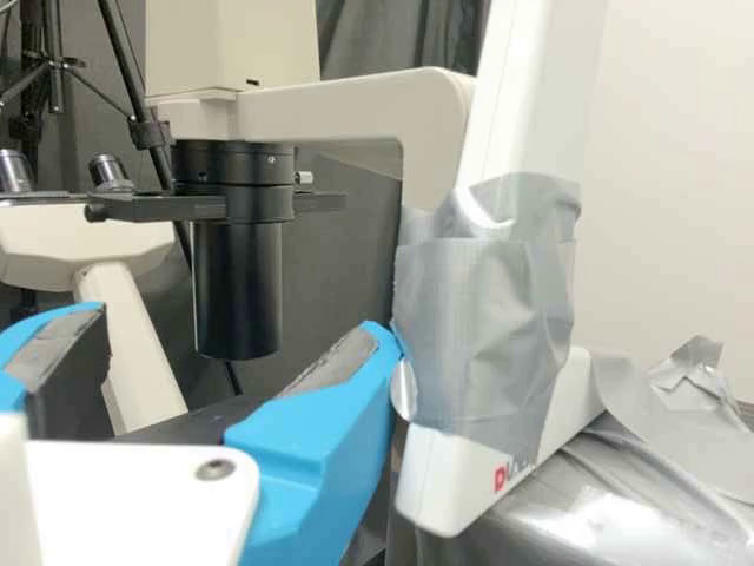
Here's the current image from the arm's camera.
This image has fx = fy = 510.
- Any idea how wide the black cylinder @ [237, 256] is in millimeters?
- 42 mm
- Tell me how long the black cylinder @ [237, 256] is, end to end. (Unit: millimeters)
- 68 mm
